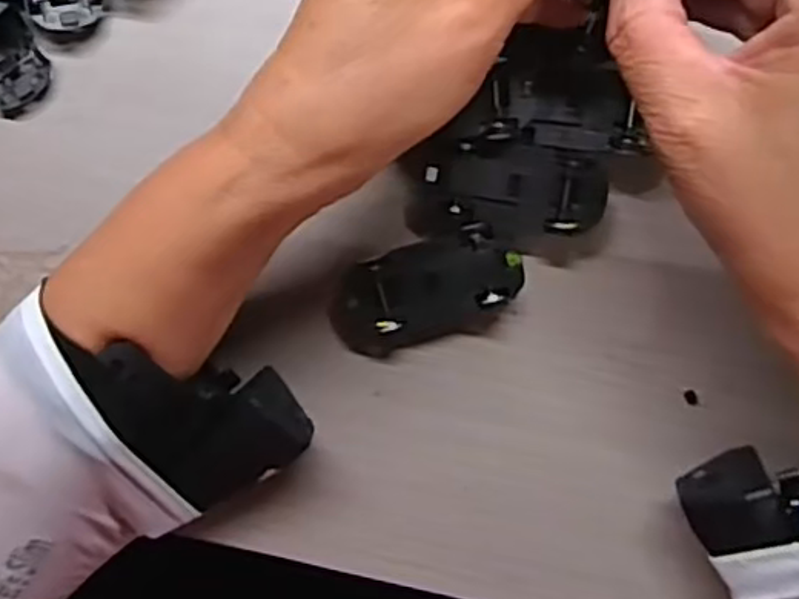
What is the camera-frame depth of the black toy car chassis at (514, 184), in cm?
32.4
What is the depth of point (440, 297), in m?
0.320
